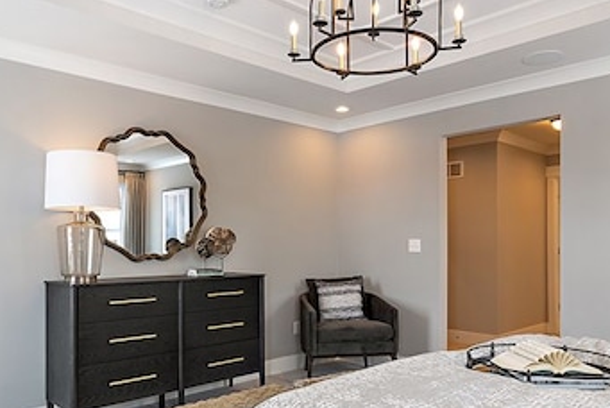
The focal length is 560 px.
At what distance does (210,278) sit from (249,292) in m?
0.40

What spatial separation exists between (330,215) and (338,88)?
140 cm

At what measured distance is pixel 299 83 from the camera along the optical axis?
14.7 feet

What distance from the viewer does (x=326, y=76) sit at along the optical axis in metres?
4.57

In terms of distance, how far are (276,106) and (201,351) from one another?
7.64 ft

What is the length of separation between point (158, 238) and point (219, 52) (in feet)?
4.66

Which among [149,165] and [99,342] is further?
[149,165]

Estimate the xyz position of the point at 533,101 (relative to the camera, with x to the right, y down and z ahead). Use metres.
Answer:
(1.71, -0.75, 4.42)

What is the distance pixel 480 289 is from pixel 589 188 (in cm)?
279

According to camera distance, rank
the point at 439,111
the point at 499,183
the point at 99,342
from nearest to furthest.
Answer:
the point at 99,342
the point at 439,111
the point at 499,183

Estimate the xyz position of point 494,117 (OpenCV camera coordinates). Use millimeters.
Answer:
(1482, -663, 4612)

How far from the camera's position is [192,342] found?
380 centimetres

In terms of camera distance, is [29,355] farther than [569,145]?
No

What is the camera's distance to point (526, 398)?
1.58 meters

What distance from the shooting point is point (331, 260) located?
562 cm

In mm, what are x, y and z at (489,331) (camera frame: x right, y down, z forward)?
(2130, 1501, 6527)

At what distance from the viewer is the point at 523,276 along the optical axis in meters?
6.96

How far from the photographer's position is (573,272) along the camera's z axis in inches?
163

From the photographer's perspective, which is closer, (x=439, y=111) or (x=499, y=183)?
(x=439, y=111)

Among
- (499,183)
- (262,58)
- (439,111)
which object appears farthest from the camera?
(499,183)

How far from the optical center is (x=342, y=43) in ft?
13.4

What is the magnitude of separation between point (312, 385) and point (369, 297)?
3494 millimetres

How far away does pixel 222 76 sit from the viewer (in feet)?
14.0
